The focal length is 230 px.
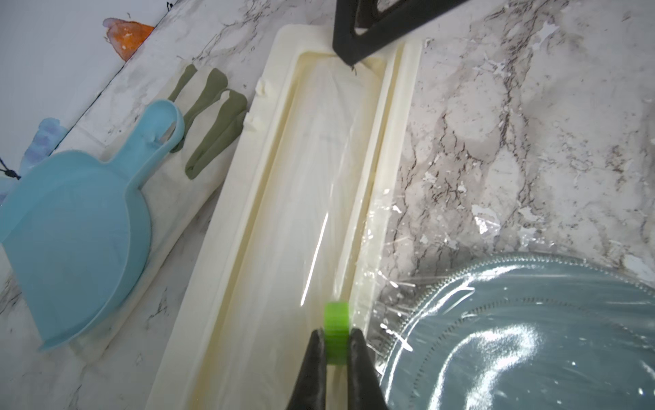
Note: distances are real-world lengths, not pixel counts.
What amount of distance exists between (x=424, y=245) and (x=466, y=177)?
0.06 metres

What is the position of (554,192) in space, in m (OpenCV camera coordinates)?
(0.168, -0.012, 0.172)

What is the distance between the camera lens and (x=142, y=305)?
0.19 meters

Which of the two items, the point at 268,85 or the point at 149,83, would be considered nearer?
the point at 268,85

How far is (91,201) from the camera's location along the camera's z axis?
0.20m

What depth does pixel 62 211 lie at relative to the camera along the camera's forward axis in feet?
0.67

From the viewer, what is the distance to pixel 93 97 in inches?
10.28

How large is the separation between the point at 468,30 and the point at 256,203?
0.798 feet

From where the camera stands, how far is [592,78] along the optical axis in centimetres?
18.8

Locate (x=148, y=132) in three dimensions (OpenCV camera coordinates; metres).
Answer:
(-0.143, -0.057, 0.180)

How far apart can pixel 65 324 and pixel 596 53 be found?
48.8 centimetres

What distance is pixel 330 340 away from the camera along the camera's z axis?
0.273 ft

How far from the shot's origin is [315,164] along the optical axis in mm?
136

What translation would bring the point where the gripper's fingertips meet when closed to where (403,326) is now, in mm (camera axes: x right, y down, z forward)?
(50, 24, 61)

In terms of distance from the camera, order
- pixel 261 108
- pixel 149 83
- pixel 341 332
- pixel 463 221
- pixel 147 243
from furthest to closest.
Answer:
pixel 149 83 → pixel 147 243 → pixel 463 221 → pixel 261 108 → pixel 341 332

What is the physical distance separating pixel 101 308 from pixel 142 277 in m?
0.04

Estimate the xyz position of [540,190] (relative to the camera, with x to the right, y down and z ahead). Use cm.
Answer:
(15.9, -1.4, 17.3)

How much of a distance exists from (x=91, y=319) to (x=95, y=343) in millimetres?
21

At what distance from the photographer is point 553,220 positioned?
6.58 inches

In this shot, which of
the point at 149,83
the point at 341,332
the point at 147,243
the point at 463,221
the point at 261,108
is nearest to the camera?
the point at 341,332

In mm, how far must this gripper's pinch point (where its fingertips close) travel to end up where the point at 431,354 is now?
95

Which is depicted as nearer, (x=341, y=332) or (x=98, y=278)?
(x=341, y=332)

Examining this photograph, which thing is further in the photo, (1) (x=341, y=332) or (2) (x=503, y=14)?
(2) (x=503, y=14)

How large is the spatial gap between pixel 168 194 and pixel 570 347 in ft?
1.03

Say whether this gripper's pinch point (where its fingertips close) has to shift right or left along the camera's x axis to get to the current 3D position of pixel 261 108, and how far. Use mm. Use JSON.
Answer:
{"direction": "left", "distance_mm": 40}

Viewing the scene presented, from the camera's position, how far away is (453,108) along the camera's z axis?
0.20m

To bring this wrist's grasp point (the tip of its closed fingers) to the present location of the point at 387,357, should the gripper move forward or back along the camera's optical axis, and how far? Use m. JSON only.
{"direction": "forward", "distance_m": 0.059}
